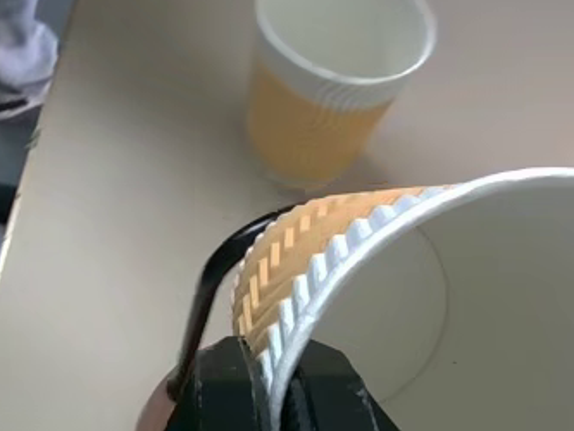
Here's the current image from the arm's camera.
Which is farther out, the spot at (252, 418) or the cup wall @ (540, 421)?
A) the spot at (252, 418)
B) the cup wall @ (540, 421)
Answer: B
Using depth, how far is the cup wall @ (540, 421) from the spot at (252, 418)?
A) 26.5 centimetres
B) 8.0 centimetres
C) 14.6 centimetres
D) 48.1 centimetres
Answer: B
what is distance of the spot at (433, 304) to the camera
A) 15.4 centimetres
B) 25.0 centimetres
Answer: A
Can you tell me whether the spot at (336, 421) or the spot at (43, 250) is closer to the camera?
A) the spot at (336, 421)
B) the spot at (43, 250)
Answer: A
